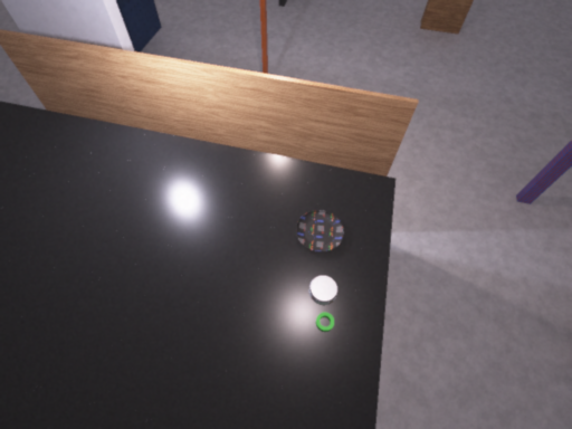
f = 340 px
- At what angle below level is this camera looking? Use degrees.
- 57 deg
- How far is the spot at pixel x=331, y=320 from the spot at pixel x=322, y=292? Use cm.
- 8.2 centimetres
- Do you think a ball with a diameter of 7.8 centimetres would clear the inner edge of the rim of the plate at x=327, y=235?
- yes
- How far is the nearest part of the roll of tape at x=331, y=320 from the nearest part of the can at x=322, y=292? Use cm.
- 2.5 centimetres
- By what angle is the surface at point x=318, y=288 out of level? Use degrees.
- 0 deg
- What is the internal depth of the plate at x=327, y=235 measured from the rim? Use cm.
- 1.4 centimetres
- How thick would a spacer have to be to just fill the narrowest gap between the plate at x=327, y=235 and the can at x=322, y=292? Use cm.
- 8.9 centimetres
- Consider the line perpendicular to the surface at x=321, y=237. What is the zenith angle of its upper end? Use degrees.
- 0 deg
